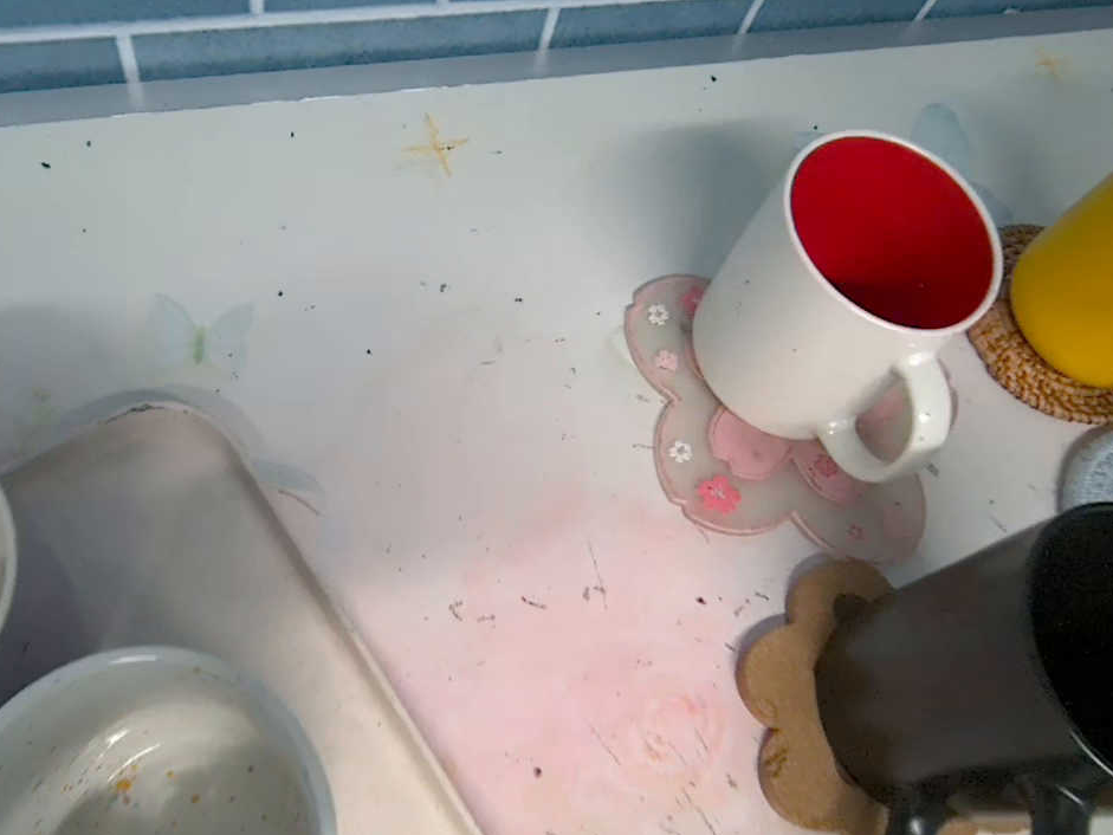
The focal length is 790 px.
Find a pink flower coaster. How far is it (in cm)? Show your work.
Location: (746, 479)
Edge pixels: (624, 332), (872, 561)
Size in the image = sqrt((872 - 624)**2 + (561 - 332)**2) = 338 px
True size ~ 13.9 cm
Distance = focal length * true size / size in the image = 790 * 13.9 / 338 = 32.5 cm
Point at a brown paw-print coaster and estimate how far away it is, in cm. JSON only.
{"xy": [810, 794], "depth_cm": 29.5}
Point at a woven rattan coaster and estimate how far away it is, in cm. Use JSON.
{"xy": [1030, 380], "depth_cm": 37.8}
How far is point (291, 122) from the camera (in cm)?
36.8
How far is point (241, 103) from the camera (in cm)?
38.2
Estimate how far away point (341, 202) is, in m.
0.36
